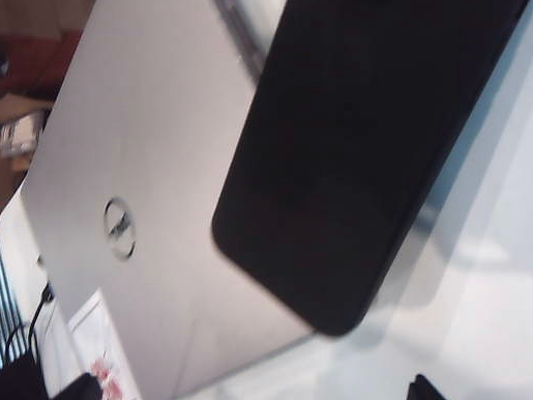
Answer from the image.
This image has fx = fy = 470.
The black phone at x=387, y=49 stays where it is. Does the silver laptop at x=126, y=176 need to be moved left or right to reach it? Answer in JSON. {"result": "right"}
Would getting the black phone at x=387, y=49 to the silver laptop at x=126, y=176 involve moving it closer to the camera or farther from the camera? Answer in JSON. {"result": "farther"}
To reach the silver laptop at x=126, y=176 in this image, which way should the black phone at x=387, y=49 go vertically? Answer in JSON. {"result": "down"}
